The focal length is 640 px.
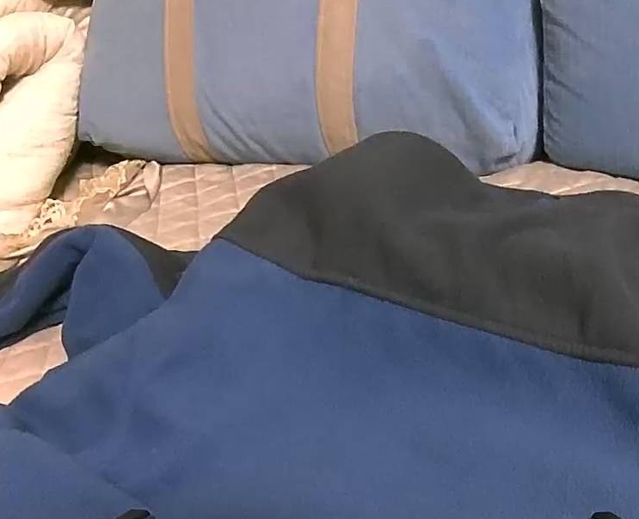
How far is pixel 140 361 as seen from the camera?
34.8 cm

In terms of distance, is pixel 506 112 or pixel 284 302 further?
pixel 506 112

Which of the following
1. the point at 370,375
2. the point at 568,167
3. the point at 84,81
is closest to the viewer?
the point at 370,375

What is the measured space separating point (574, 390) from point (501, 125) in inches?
12.87

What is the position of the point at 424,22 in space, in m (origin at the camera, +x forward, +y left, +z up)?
(0.555, -0.091, 0.219)

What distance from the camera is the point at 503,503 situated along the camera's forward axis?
0.238m

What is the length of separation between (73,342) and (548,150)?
0.424 m

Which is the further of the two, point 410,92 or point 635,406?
point 410,92

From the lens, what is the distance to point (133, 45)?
2.364 ft

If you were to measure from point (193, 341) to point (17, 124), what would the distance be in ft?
1.699

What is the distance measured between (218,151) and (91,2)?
1.095ft

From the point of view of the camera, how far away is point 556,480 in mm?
242

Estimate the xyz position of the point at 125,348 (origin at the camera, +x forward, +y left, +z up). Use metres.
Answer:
(0.362, 0.114, -0.049)

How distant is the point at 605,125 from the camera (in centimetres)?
49.0

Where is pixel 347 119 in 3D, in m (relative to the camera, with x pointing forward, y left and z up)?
(0.624, -0.026, 0.139)

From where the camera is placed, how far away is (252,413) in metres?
0.311

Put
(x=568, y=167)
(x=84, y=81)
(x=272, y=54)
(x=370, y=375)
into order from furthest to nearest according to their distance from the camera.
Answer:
(x=84, y=81)
(x=272, y=54)
(x=568, y=167)
(x=370, y=375)

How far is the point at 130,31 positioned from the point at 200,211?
260 mm

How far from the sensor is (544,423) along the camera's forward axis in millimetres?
269

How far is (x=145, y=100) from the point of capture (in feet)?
2.399

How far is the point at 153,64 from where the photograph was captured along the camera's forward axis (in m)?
0.713

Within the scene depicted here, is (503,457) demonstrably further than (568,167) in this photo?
No

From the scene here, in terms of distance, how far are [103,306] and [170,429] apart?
0.145 metres
